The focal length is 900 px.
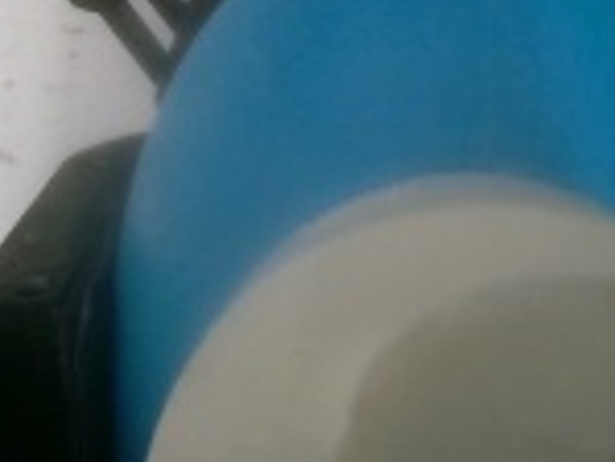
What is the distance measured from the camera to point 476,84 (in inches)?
2.42

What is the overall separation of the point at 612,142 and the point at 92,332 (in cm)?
4.5

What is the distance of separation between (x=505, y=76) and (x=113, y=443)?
0.047 metres

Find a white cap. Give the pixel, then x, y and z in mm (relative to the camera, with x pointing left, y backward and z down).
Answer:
(489, 439), at (-10, -53, 12)

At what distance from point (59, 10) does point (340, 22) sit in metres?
0.283

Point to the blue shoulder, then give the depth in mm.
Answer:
[443,80], 62 mm

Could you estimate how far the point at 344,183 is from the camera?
61 mm

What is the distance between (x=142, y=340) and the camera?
0.074 meters

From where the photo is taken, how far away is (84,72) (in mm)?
327

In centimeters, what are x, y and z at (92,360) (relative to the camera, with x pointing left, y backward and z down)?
(1.8, -7.8, 1.1)

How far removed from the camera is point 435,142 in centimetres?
6.1

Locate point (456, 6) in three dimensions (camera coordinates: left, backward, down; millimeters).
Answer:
(-11, -64, -16)

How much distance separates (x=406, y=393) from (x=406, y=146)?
0.017 metres

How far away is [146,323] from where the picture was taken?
73 mm

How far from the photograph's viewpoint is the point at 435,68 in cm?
6.2

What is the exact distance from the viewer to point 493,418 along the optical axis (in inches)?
2.08
